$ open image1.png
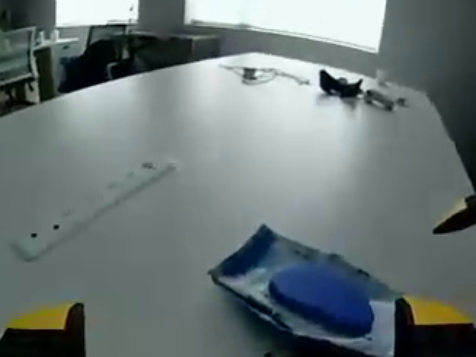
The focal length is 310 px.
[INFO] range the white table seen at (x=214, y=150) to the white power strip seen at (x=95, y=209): 25.9 cm.
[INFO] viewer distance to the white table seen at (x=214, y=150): 57.8 cm.
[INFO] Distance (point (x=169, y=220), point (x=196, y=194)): 7.2 cm.
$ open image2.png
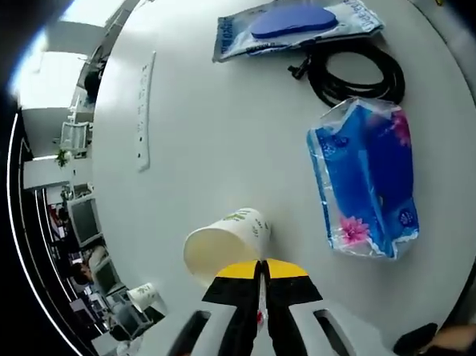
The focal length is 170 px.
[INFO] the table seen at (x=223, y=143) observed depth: 20.8 cm.
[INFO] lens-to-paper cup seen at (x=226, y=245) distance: 11.8 cm.
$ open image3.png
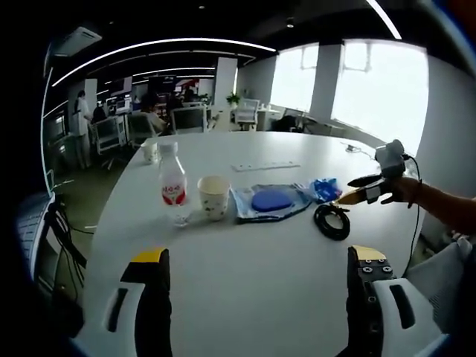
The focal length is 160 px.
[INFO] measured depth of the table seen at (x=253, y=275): 23.2 cm.
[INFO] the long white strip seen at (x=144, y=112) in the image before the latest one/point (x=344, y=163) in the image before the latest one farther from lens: The long white strip seen at (x=144, y=112) in the image before the latest one.
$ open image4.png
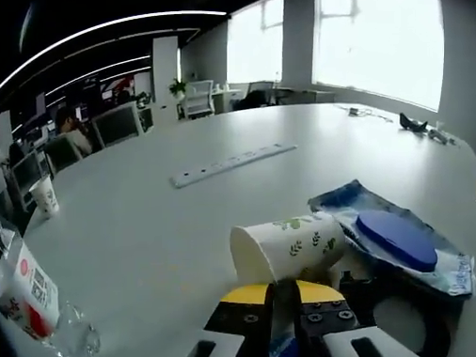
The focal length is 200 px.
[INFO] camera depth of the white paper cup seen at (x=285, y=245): 11.7 cm.
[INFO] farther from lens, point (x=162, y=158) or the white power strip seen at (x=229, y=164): Point (x=162, y=158).
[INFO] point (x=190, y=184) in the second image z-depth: 24.1 cm.
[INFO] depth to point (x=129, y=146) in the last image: 64.0 cm.
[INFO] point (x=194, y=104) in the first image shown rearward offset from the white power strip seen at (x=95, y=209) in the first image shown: 43.0 cm.
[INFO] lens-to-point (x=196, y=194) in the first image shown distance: 44.9 cm.
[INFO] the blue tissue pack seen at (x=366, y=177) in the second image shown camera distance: 10.7 cm.
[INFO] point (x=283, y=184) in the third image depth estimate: 47.1 cm.
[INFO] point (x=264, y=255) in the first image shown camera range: 32.7 cm.
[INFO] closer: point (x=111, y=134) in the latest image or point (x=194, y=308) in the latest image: Point (x=194, y=308) in the latest image.
